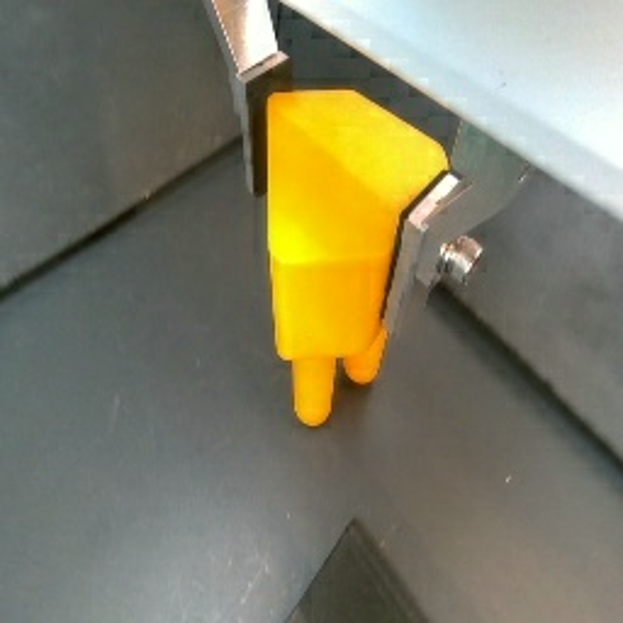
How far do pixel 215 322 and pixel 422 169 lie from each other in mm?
138

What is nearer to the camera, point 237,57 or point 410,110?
point 237,57

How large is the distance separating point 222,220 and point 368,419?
0.140m

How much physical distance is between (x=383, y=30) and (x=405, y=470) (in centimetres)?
15.6

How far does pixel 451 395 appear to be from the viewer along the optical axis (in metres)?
0.207

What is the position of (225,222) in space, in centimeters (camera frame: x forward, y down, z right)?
(25.9, -4.7, -5.4)

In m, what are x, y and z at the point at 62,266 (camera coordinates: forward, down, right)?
(0.239, -0.023, -0.153)

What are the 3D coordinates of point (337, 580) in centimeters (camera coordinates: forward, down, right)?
(14.4, 7.6, 1.3)

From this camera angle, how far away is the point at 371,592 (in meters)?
0.137

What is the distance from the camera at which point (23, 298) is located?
0.747 feet

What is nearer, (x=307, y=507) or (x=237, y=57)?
(x=237, y=57)

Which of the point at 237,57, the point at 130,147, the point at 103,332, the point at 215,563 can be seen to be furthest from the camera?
the point at 130,147

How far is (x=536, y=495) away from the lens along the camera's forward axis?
0.184m

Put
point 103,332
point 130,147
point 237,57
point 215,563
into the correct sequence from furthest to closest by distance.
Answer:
point 130,147, point 103,332, point 215,563, point 237,57

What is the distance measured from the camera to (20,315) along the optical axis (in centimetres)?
22.3

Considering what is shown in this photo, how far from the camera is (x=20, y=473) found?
0.601 feet

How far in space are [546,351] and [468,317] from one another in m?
0.042

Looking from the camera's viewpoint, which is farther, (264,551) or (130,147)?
(130,147)

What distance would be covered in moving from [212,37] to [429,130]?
0.160 metres

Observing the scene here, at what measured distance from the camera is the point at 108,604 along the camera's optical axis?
16.0 centimetres

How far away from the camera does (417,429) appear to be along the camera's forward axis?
0.649ft

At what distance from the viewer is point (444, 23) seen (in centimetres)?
6.5

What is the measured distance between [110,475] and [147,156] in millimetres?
156
